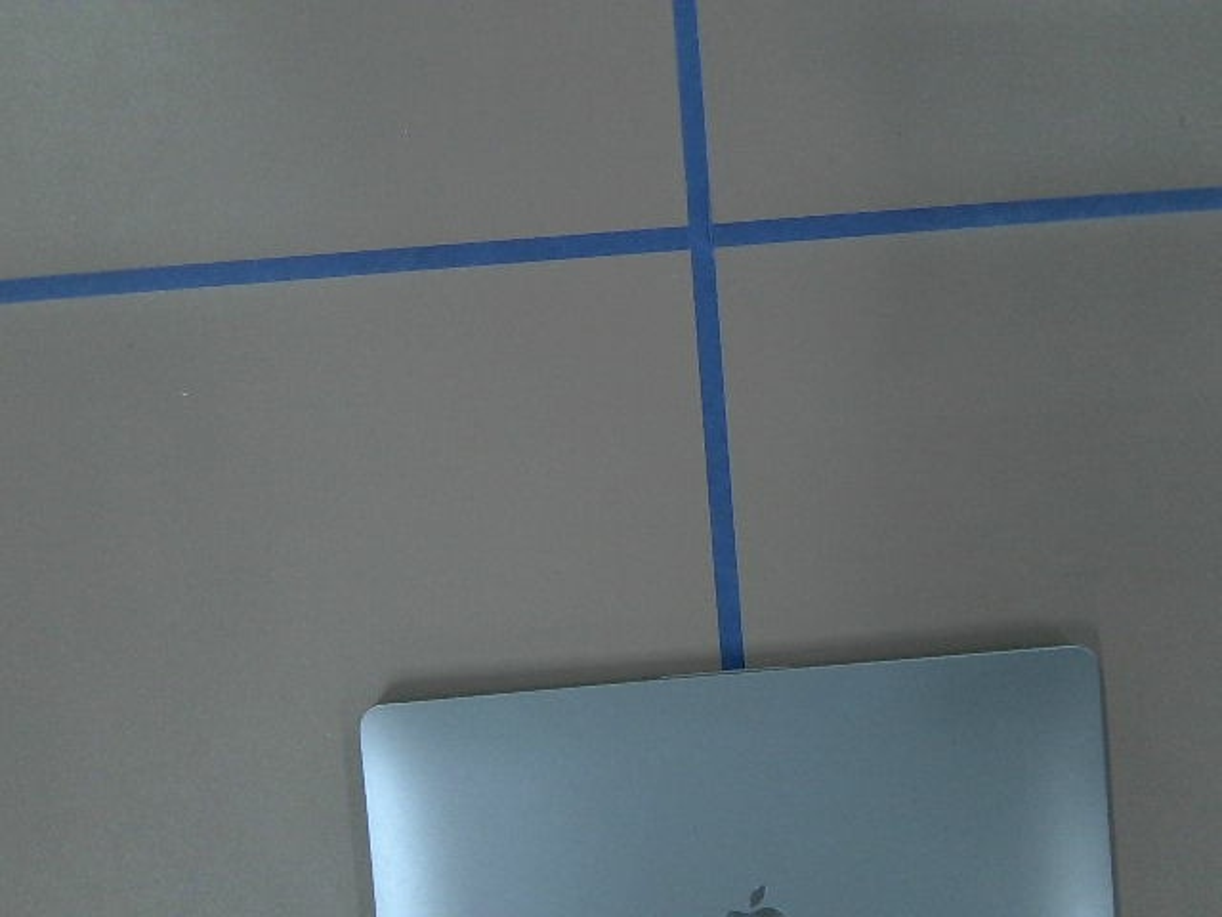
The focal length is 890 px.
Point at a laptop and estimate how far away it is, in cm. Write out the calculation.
Position in the image: (909, 788)
Edges: (365, 782), (1106, 782)
Apparent size = 1106 - 365 = 741 px
Actual size ≈ 30.3 cm
Distance from the camera = focal length * actual size / apparent size = 890 * 30.3 / 741 = 36.4 cm
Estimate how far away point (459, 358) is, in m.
0.373
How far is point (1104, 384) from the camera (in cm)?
37.1
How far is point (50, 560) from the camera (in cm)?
37.5
